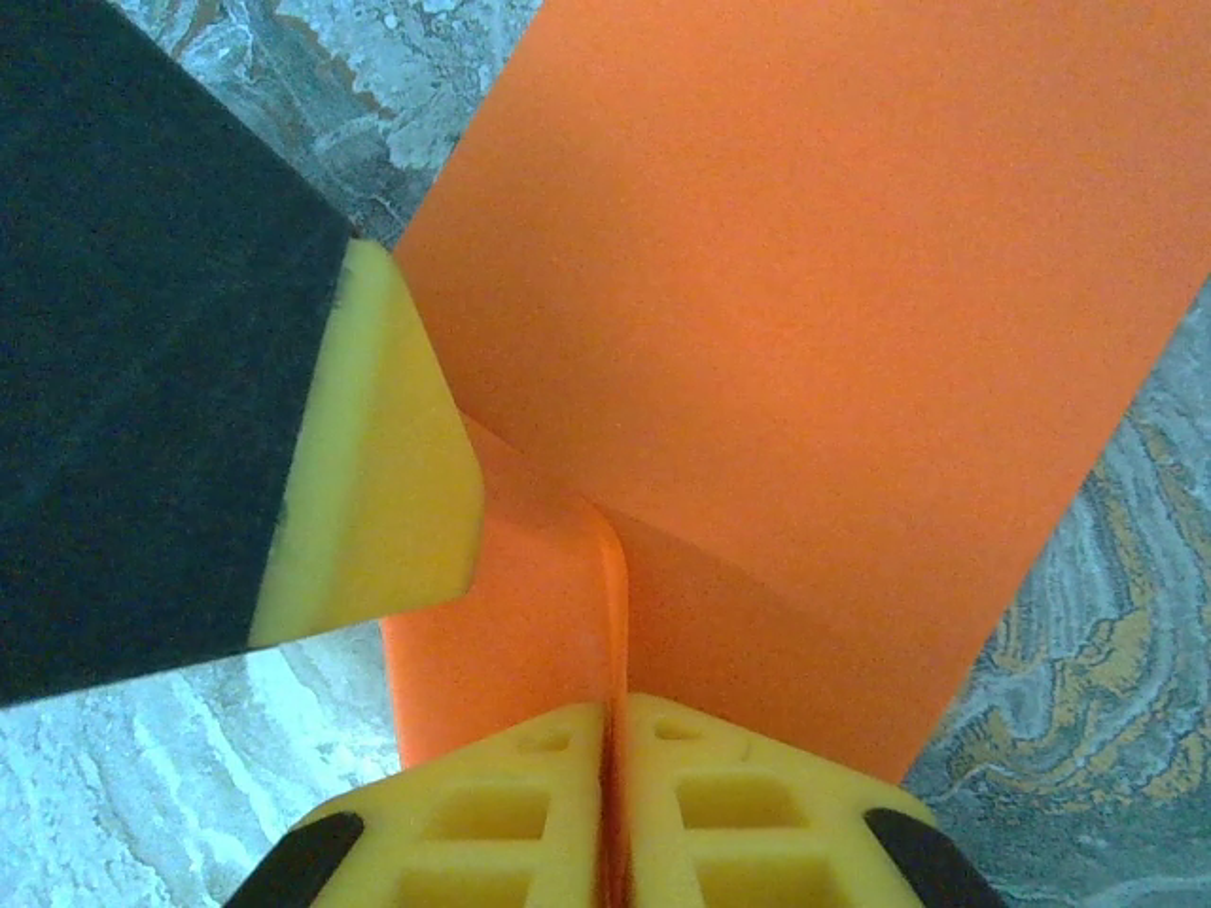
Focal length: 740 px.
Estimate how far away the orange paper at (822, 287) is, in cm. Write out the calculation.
Physical size: about 9.7 cm
Edges: (494, 90), (1097, 453)
Size in the image = sqrt((1097 - 494)^2 + (453 - 90)^2) = 704 px
Depth = focal length * physical size / size in the image = 740 * 9.7 / 704 = 10.2 cm
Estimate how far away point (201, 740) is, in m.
0.111
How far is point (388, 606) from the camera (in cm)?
6.8
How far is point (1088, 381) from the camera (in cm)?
8.7
